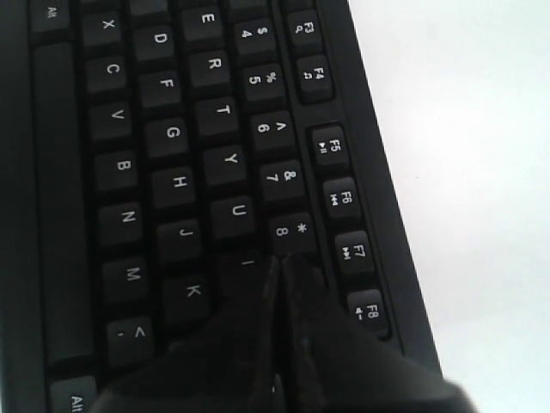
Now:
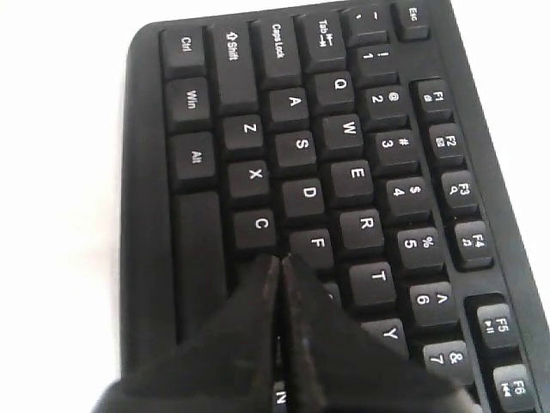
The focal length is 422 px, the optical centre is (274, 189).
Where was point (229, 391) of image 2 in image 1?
on the gripper
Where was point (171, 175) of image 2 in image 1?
[30, 31]
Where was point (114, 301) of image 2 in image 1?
out of view
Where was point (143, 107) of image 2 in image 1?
out of view
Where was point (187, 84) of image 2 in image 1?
out of view
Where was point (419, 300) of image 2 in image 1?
[260, 128]
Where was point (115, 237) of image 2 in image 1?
out of view
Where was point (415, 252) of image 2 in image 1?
[259, 87]
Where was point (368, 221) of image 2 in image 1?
[216, 62]
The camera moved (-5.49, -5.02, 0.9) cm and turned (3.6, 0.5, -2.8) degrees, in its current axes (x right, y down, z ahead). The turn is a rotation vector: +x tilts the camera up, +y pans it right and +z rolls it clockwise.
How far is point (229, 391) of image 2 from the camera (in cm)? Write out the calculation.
In image 1: it moves with the camera, so can't triangulate
Estimated depth ≈ 5.3 cm
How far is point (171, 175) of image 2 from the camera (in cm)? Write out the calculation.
In image 1: (30, 31)
Lens distortion: small
With the camera's turn undone = (30, 31) rotated by (-3.6, -0.5, 2.8) degrees = (38, 48)
Parallax in x = 38 − 171 = -133 px
Pixels from centre = 38 − 274 = -236 px
Depth = (focal length × move right − pixels from centre × move ahead) ÷ parallax = (422 × (-5.49) − (-236) × 0.9) ÷ (-133) = (-2316.78 − (-212.4)) ÷ (-133) = -2104.38 ÷ (-133) = 15.8 cm
